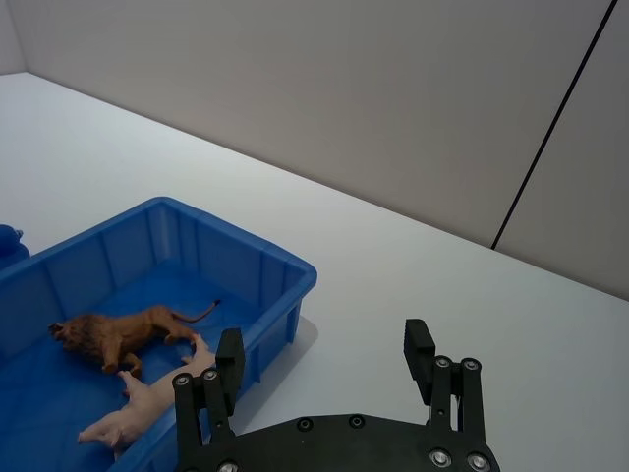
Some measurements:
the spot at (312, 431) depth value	11.0 centimetres
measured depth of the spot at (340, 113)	51.2 centimetres
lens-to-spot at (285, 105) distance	54.8 centimetres
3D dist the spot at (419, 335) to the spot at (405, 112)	36.7 centimetres
